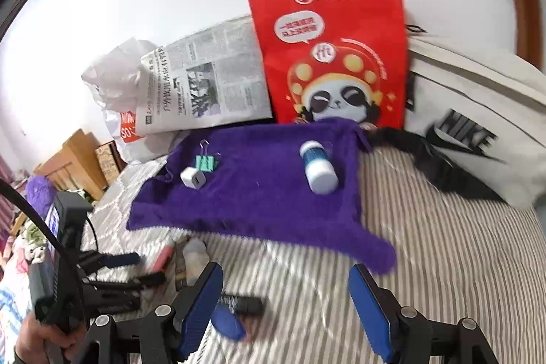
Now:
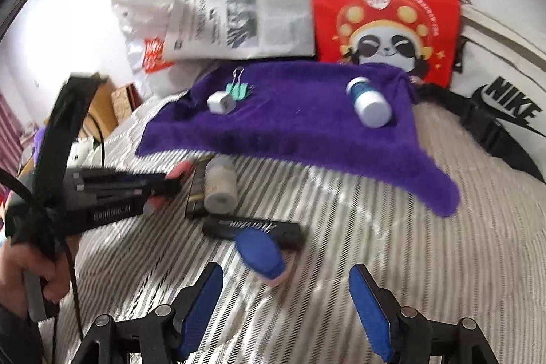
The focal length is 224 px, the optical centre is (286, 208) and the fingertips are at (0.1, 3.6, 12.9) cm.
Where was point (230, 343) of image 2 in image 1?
out of view
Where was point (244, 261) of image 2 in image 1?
[218, 330]
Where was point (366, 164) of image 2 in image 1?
[310, 239]
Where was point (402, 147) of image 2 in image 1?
[337, 225]
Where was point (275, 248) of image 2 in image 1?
[240, 320]
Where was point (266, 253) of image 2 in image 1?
[234, 324]
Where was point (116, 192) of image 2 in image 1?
[117, 292]
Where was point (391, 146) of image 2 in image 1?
[328, 224]
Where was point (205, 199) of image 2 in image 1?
[187, 280]
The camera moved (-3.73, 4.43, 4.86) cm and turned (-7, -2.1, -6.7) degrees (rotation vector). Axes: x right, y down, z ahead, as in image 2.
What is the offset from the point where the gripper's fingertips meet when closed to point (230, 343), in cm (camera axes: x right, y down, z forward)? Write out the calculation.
In image 1: out of view, so can't triangulate
Depth ≈ 12.3 cm
Right of the camera ≈ -3.6 cm
Down from the camera ≈ 8.7 cm
Offset = (right, down, depth) − fingertips = (-3.6, 8.7, 12.3) − (0.1, 3.6, 12.9) = (-3.7, 5.1, -0.6) cm
Between the fingers? no
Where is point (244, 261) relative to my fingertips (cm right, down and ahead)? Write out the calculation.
In image 1: (218, 330)
Lens distortion: too large to triangulate
Depth ≈ 12.6 cm
Right of the camera = (x − centre x) × depth ÷ focal length = (244 − 286) × 12.6 ÷ 224 = -2.4 cm
Down from the camera = (y − centre y) × depth ÷ focal length = (261 − 208) × 12.6 ÷ 224 = 3.0 cm
Offset = (right, down, depth) − fingertips = (-2.4, 3.0, 12.6) − (0.1, 3.6, 12.9) = (-2.5, -0.6, -0.3) cm
Between the fingers? maybe
